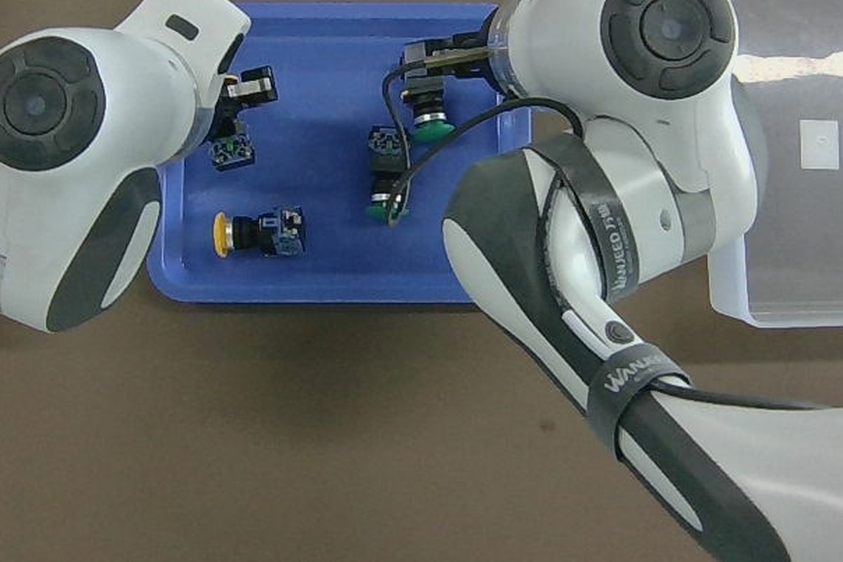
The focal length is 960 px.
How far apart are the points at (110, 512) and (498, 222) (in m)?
0.521
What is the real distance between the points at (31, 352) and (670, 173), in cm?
60.3
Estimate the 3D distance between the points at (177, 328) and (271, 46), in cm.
27.2
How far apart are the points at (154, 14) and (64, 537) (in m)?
0.485
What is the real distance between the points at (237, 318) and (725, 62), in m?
0.519
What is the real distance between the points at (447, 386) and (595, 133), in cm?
39.6
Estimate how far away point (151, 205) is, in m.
0.567
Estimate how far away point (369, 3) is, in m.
0.883
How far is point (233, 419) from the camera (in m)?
0.850
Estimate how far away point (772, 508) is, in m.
0.399
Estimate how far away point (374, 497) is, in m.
0.845
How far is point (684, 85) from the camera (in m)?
0.473
